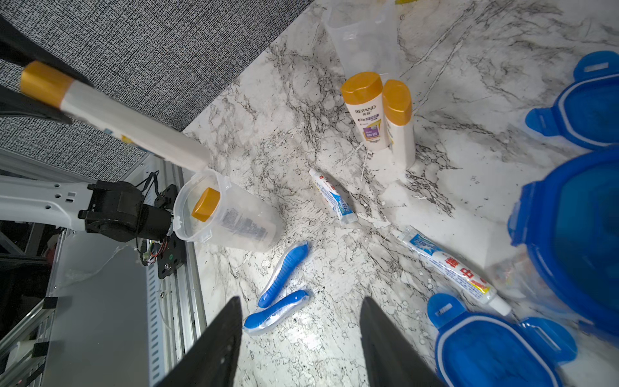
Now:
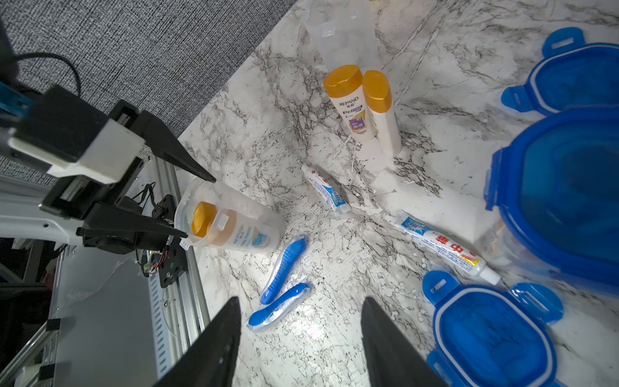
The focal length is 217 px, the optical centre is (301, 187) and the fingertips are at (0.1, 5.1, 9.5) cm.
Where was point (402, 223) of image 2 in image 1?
[411, 240]
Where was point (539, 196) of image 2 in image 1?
[575, 240]
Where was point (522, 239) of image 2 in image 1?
[552, 284]
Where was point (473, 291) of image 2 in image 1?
[480, 320]
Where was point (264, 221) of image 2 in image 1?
[266, 221]
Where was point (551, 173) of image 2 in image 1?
[590, 216]
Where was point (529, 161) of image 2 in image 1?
[566, 200]
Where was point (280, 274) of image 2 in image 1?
[280, 278]
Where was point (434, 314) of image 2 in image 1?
[437, 338]
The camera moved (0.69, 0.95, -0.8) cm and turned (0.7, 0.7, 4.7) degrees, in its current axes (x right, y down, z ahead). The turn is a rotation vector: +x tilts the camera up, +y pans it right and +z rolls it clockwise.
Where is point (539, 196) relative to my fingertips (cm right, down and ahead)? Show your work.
Same point in image 1: (575, 240)
Lens distortion: small
With the camera's turn undone = (575, 240) rotated by (-0.7, -0.7, -4.7) degrees = (572, 220)
Shift in x = 572 − 539 = 33 px
Pixels from centre = 572 − 301 = 271 px
Depth = (focal length × move right − pixels from centre × move ahead) / shift = (217 × 0.69 − 271 × (-0.8)) / 33 = (149.73 − (-216.8)) / 33 = 366.53 / 33 = 11.1 cm
Right of the camera = (x − centre x) × depth / focal length = (539 − 301) × 11.1 / 217 = 12.2 cm
Down from the camera = (y − centre y) × depth / focal length = (196 − 187) × 11.1 / 217 = 0.5 cm
From the fingertips = (right, down, depth) − fingertips = (12.2, 0.5, 11.1) − (0.1, 5.1, 9.5) = (12.1, -4.6, 1.6) cm
Between the fingers? no
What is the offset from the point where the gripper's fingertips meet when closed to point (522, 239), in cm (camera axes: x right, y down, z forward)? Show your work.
Same point in image 1: (552, 284)
Lens distortion: small
With the camera's turn undone = (552, 284) rotated by (-0.7, -0.7, -4.7) degrees = (554, 265)
Shift in x = 554 − 522 = 32 px
Pixels from centre = 554 − 301 = 253 px
Depth = (focal length × move right − pixels from centre × move ahead) / shift = (217 × 0.69 − 253 × (-0.8)) / 32 = (149.73 − (-202.4)) / 32 = 352.13 / 32 = 11.0 cm
Right of the camera ≈ 11.3 cm
Down from the camera ≈ 2.5 cm
From the fingertips = (right, down, depth) − fingertips = (11.3, 2.5, 11.0) − (0.1, 5.1, 9.5) = (11.2, -2.6, 1.5) cm
Between the fingers? no
